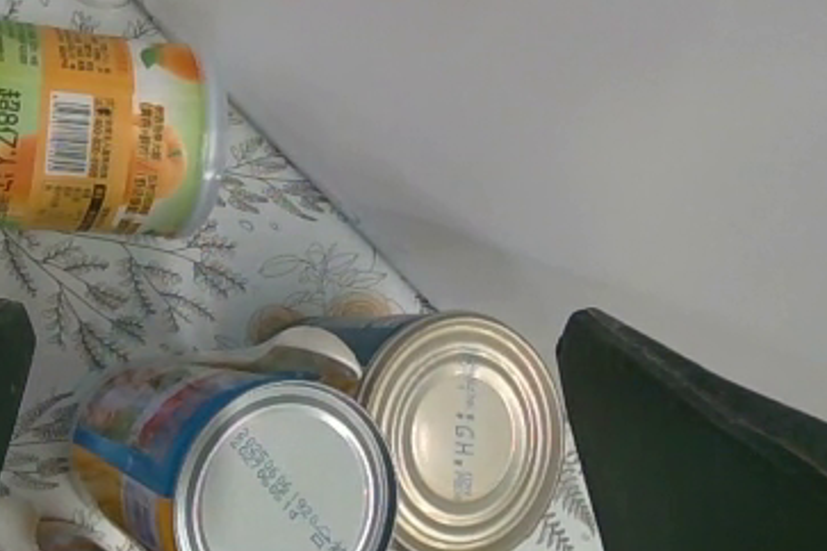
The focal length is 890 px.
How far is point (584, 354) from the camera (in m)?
0.136
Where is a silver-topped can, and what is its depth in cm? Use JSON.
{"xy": [465, 404], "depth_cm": 29.6}
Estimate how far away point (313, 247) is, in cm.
40.3
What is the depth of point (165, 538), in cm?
22.3
